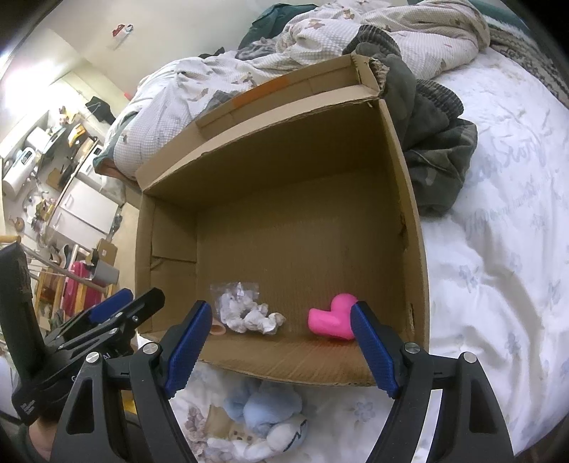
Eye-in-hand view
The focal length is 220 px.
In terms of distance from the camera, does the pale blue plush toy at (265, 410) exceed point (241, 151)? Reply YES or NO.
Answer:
NO
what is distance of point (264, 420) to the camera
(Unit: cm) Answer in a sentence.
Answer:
From where the picture was taken, point (264, 420) is about 14.3 centimetres away.
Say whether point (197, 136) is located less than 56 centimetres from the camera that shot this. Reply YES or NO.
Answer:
YES
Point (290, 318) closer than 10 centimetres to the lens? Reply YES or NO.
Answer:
NO
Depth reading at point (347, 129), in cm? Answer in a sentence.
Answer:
Along the camera's viewing axis, point (347, 129) is 15.2 centimetres out.
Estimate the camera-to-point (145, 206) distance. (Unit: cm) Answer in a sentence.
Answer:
The estimated depth of point (145, 206) from the camera is 23.8 centimetres.
